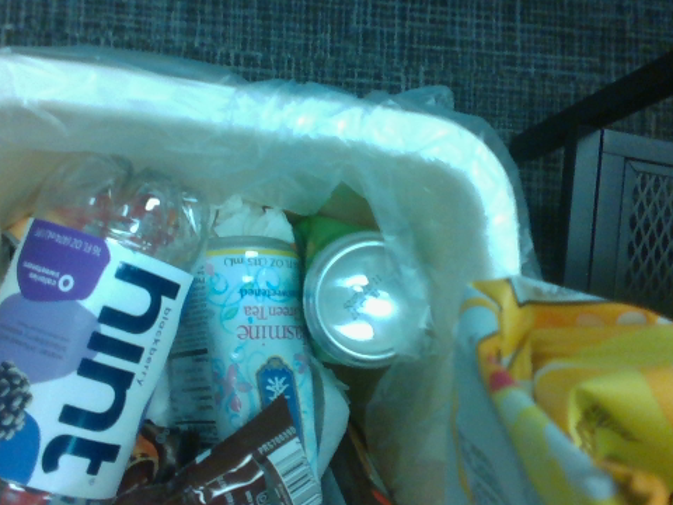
How much distance separates the camera from the can at pixel 365,299? No need to be exact. Tell me briefly. Answer: Looks like 38cm.
Could you tell me how far apart the can at pixel 365,299 and the barcode at pixel 297,483 really are? No need to be exact. Tell me briefly. Answer: Approximately 8cm.
What distance separates the barcode at pixel 297,483 from the camera? No need to be exact. Tell me briefly. Answer: Roughly 36cm.
If I'm looking through this camera, how far away is pixel 593,215? No need to be exact. Tell me briefly. Answer: Somewhere near 70cm.
